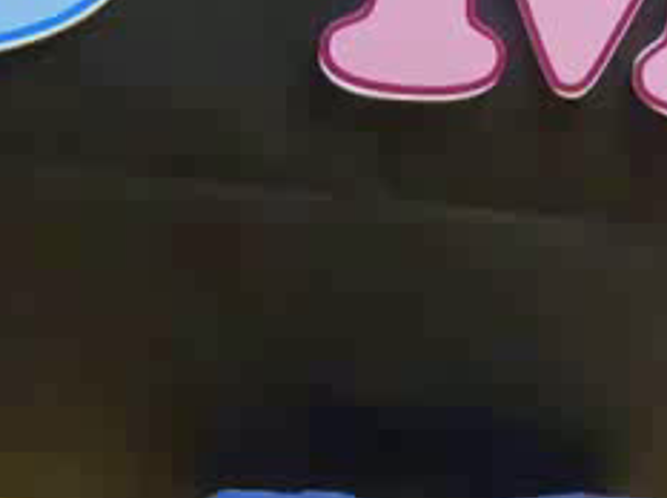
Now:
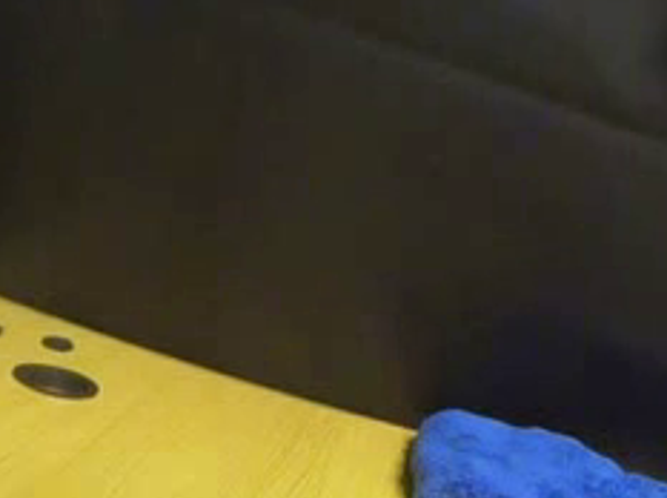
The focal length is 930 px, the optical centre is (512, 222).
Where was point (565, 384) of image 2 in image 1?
[318, 444]
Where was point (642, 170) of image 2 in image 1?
[318, 221]
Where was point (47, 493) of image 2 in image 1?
out of view
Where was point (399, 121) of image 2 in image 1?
[75, 228]
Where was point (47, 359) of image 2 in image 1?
out of view
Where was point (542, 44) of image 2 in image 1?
[185, 122]
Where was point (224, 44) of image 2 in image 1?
out of view
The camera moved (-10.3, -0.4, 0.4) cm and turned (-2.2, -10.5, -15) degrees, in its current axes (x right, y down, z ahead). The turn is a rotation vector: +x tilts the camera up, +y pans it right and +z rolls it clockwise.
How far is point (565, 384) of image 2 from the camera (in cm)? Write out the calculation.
In image 1: (318, 444)
Lens distortion: too large to triangulate
Depth by eye ≈ 69.7 cm
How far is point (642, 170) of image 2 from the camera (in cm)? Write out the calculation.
In image 1: (318, 221)
Lens distortion: too large to triangulate
Depth by eye ≈ 65.8 cm
